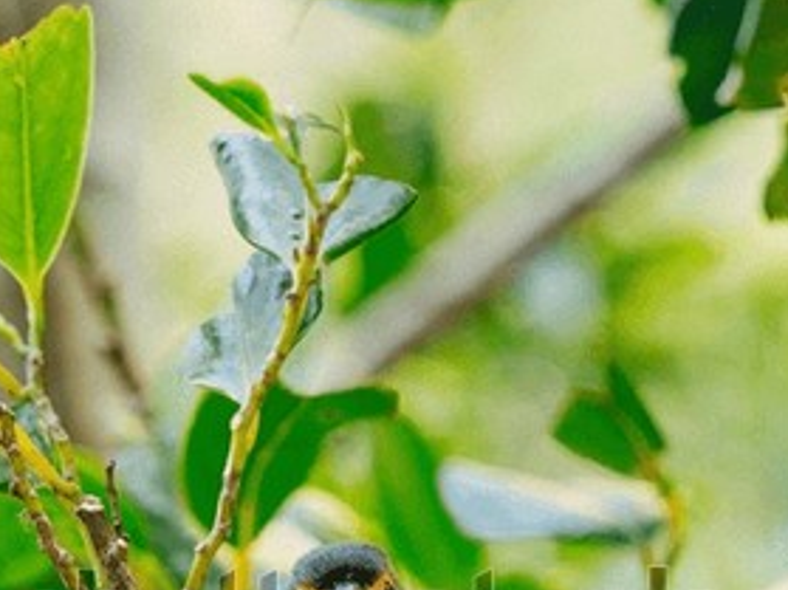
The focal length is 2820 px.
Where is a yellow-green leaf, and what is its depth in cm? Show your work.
Pixel: (21, 139)
Edge pixels: (32, 306), (40, 21)
Size in pixels = √((40 − 32)² + (306 − 21)²) = 285 px
Actual size ≈ 5.8 cm
Distance from the camera = focal length × actual size / size in pixels = 2820 × 5.8 / 285 = 57.4 cm
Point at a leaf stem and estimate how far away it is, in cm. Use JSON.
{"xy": [255, 402], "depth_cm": 51.6}
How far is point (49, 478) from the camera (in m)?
0.527
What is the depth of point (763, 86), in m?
0.663
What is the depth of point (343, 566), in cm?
70.2
